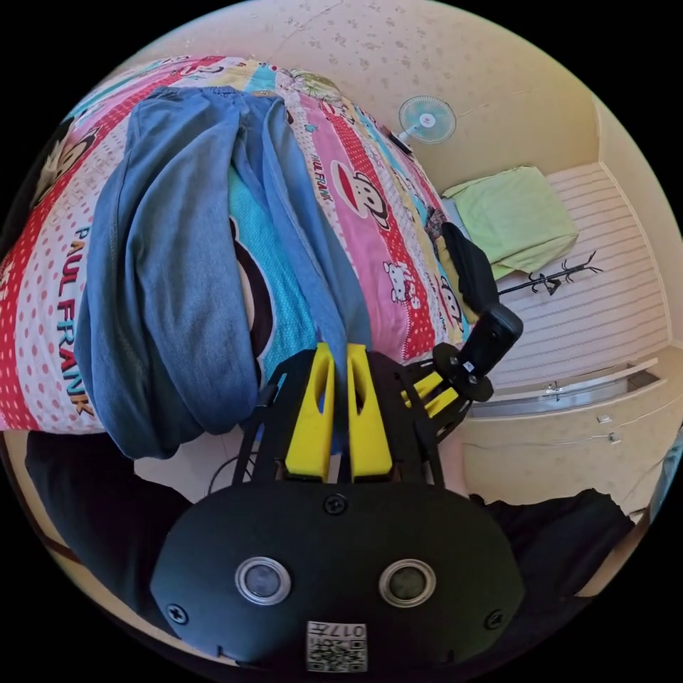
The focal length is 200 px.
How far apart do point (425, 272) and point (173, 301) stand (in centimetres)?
49.8

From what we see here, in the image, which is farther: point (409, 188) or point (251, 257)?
point (409, 188)

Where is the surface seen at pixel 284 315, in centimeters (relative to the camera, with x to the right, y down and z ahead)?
(-5.7, -3.1, 18.3)

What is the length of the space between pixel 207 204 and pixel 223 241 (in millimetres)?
53

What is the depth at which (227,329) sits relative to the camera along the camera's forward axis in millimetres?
141

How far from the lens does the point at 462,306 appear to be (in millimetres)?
582

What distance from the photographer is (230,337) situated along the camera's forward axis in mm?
143

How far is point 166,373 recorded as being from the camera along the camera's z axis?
112 millimetres

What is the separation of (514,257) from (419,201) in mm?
1342

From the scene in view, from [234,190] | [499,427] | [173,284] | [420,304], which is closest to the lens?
[173,284]

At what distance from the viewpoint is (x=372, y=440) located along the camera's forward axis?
70 millimetres

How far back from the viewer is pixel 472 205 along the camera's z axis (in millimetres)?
1329

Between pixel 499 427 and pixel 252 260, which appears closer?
pixel 252 260

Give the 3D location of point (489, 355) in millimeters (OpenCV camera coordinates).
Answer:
(147, 7, 174)

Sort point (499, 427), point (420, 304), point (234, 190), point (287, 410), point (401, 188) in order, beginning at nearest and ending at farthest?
1. point (287, 410)
2. point (234, 190)
3. point (420, 304)
4. point (401, 188)
5. point (499, 427)

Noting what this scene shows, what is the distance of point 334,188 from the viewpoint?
0.31 m

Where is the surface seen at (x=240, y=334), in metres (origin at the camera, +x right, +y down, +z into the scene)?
(-0.082, -0.012, 0.146)

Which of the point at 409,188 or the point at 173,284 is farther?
the point at 409,188

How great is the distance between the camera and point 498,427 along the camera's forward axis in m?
1.02

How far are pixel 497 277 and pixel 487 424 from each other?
1.28 m

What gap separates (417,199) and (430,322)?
56.7 centimetres

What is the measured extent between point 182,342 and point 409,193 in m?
0.81

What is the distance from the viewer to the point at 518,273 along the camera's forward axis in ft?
4.52
